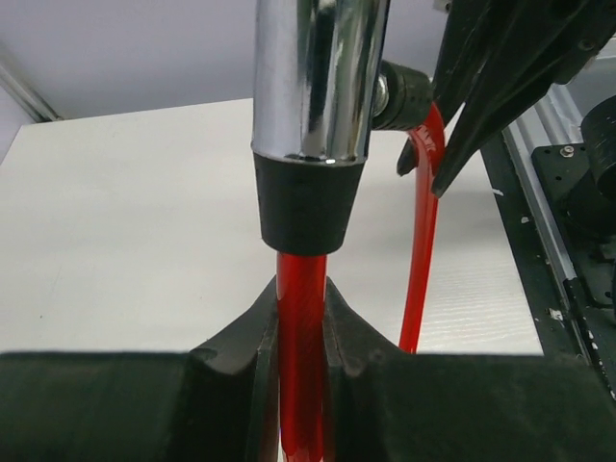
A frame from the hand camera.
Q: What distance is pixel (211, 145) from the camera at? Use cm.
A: About 53.3 cm.
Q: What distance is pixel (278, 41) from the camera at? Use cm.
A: About 6.1 cm.
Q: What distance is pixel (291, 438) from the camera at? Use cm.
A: About 9.7 cm.
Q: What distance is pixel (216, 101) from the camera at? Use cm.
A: About 64.1 cm.
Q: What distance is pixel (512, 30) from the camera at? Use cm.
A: About 12.9 cm.
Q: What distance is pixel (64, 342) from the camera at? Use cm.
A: About 40.8 cm.
